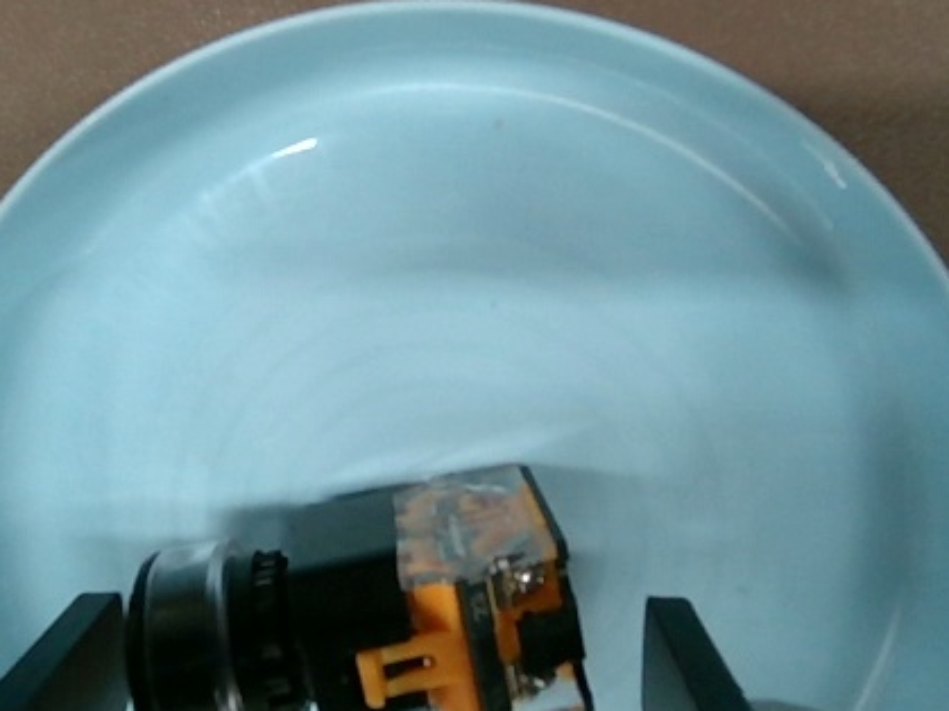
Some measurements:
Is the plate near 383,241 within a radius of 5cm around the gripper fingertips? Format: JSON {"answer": false}
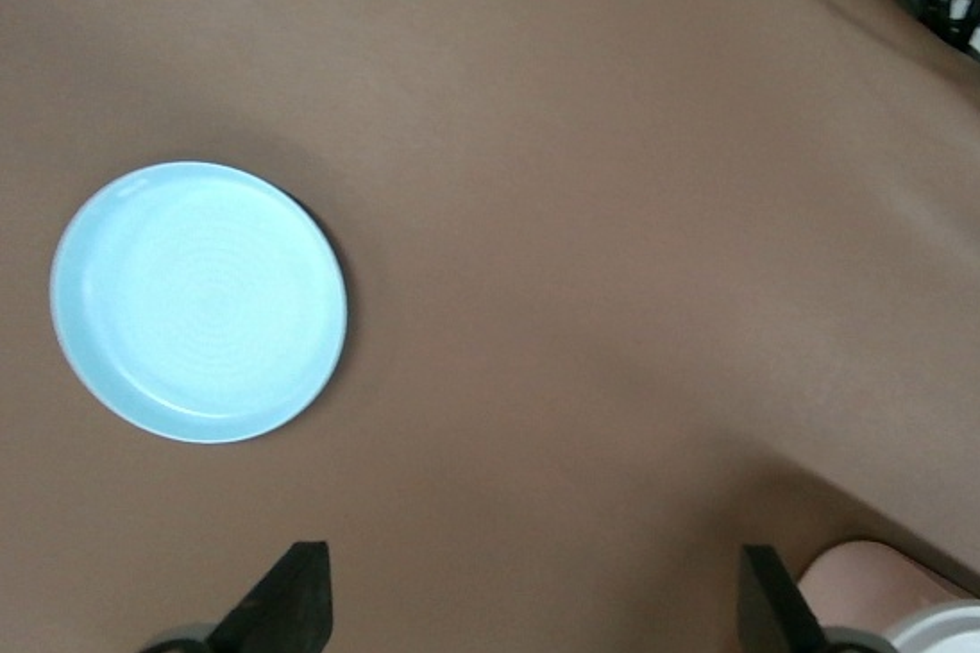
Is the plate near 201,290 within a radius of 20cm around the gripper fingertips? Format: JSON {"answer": false}
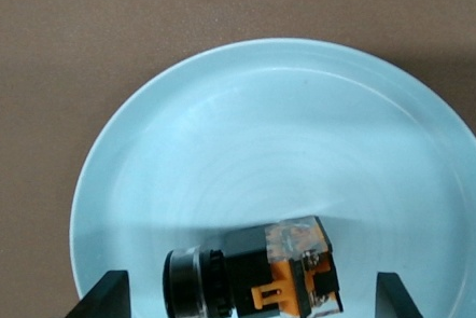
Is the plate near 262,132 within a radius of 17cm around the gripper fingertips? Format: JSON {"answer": true}
